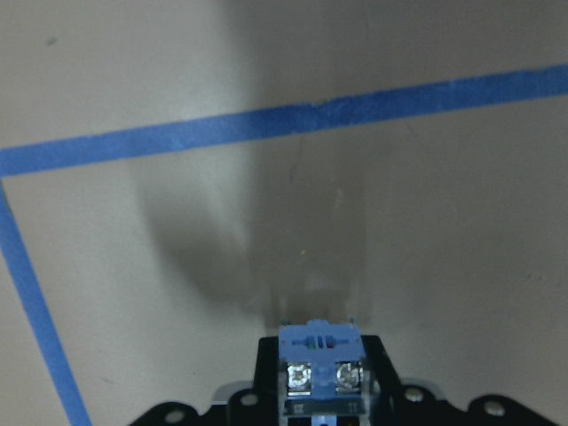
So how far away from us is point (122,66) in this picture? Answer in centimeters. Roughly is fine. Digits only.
14
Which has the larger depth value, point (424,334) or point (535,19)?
point (424,334)
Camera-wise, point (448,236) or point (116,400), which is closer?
point (448,236)
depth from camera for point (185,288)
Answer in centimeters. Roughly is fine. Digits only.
16
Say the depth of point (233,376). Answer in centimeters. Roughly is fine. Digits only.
18
